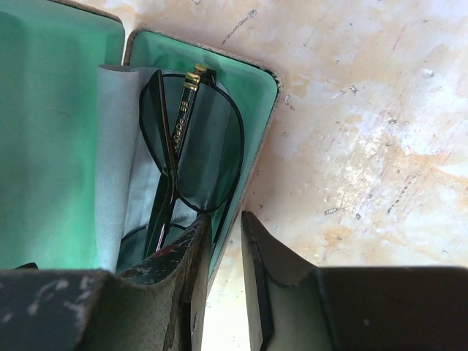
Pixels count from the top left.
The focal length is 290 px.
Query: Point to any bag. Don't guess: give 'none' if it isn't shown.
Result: none
Query: Point to the folded sunglasses. Don't guess: give 'none' if it isn't shown.
Result: 191,146
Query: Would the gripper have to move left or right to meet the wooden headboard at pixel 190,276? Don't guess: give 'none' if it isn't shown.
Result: none
Query: Any tray in view? Reply YES or NO.
Result: YES
